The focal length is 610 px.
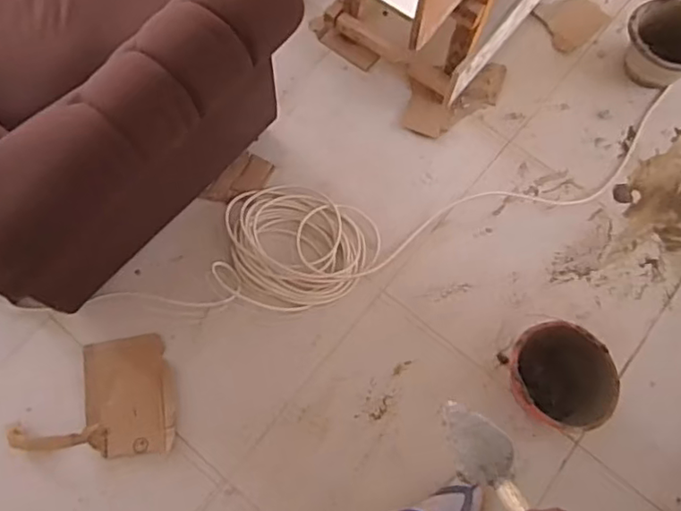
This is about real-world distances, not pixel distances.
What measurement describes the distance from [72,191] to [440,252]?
3.146ft

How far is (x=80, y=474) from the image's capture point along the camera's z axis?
4.708 feet

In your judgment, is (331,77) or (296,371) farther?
(331,77)

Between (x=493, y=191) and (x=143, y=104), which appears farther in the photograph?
(x=493, y=191)

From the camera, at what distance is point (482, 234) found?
171.3cm

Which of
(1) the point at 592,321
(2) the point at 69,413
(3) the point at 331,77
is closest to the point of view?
(2) the point at 69,413

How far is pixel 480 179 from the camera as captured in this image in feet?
5.78

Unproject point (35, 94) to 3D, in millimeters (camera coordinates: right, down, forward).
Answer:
(-704, -371, 1405)

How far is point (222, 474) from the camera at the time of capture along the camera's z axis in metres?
1.45

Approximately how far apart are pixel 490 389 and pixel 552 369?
18.3 cm

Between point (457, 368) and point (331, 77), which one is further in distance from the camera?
point (331, 77)

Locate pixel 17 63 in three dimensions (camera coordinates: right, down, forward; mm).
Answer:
(-730, -433, 1377)

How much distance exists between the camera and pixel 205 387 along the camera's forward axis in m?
1.52

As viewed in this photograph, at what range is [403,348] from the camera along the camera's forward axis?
1583 millimetres

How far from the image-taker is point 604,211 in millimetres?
1750

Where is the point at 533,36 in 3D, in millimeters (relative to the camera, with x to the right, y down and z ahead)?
(618, -701, 1950)

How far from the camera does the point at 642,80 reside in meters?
1.93

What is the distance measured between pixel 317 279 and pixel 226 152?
0.41 m

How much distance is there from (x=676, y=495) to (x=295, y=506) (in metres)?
0.92

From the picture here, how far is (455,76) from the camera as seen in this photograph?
1684 millimetres

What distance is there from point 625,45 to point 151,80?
5.100 ft

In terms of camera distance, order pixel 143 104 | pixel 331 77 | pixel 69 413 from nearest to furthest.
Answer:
pixel 143 104 → pixel 69 413 → pixel 331 77

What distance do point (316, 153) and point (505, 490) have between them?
1259mm
